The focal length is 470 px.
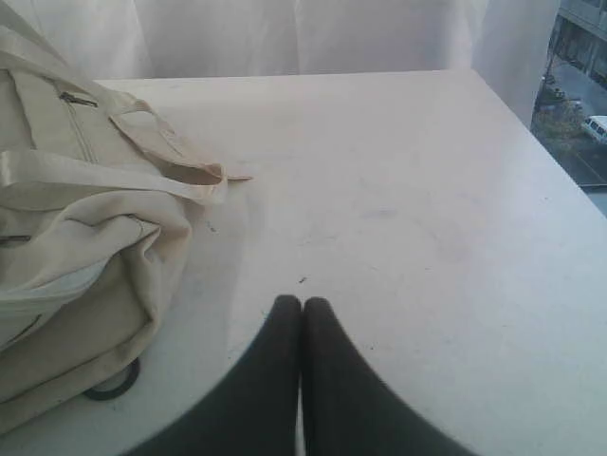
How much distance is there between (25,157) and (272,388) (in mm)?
300

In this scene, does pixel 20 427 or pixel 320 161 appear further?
pixel 320 161

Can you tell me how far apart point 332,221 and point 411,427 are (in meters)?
0.346

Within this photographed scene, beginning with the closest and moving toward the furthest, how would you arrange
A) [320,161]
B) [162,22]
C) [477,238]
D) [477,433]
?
[477,433]
[477,238]
[320,161]
[162,22]

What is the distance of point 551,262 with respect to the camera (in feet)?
1.191

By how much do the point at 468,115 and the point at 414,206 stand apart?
21.1 cm

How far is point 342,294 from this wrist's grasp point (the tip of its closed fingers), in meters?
0.227

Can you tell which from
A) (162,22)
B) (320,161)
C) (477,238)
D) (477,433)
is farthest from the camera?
(162,22)

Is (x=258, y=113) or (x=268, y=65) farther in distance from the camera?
(x=268, y=65)

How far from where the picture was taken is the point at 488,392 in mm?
277

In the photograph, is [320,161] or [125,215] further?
[320,161]

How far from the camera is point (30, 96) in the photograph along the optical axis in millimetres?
436

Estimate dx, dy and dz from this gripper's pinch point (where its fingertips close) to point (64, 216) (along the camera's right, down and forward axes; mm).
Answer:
(-120, -28, 119)

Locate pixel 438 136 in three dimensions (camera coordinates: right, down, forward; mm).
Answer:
(155, -81, 534)

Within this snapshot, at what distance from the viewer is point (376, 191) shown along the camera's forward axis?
0.448m

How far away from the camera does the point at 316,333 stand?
3.77 inches

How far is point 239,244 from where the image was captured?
0.390 meters

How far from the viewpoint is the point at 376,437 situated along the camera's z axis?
6.3 cm

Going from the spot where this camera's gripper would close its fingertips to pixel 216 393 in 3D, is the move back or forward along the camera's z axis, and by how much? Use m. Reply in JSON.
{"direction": "back", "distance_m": 0.046}

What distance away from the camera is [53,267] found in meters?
0.231

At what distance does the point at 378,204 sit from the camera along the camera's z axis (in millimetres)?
429

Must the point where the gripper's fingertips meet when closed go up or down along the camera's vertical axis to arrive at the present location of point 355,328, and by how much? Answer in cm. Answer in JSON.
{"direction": "down", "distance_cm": 5.0}

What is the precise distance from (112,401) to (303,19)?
0.615 m

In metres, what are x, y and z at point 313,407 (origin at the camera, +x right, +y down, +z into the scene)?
(0.002, 0.033, 0.078)

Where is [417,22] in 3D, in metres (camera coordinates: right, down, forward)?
(0.182, -0.292, 0.742)

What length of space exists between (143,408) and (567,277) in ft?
1.002

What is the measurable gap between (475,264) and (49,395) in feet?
0.984
